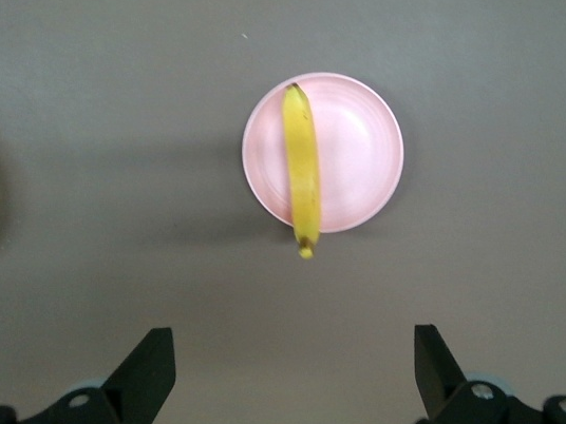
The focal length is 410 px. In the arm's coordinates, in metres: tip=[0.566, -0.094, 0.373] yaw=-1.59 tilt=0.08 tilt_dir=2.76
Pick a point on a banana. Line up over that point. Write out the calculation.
Banana: pixel (302, 174)
Where the gripper would land: (317, 182)
Offset right in the picture ≈ -0.017 m
Offset up in the picture ≈ 0.011 m
Picture right, in the arm's axes = (cos(yaw), sin(yaw)) = (cos(-1.59), sin(-1.59)) = (-0.019, -1.000)
Picture up, in the arm's axes = (-sin(yaw), cos(yaw)) = (1.000, -0.019)
Move = offset right * picture right + offset up * picture up = -0.017 * (-0.019, -1.000) + 0.011 * (1.000, -0.019) = (0.011, 0.017) m
Goal = tip + move = (0.566, -0.094) + (0.011, 0.017) = (0.577, -0.077) m
Length of the move = sqrt(0.011^2 + 0.017^2) = 0.02025 m
Lined up to begin with (within 0.02 m)? 0.02025 >= 0.02, so no
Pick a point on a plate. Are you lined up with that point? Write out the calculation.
Plate: pixel (355, 151)
Where the gripper would land: (317, 182)
Offset right in the picture ≈ 0.046 m
Offset up in the picture ≈ 0.033 m
Picture right, in the arm's axes = (cos(yaw), sin(yaw)) = (cos(-1.59), sin(-1.59)) = (-0.019, -1.000)
Picture up, in the arm's axes = (-sin(yaw), cos(yaw)) = (1.000, -0.019)
Move = offset right * picture right + offset up * picture up = 0.046 * (-0.019, -1.000) + 0.033 * (1.000, -0.019) = (0.032, -0.047) m
Goal = tip + move = (0.566, -0.094) + (0.032, -0.047) = (0.598, -0.141) m
Length of the move = sqrt(0.032^2 + (-0.047)^2) = 0.057 m
Lined up (within 0.02 m)? 0.057 >= 0.02, so no
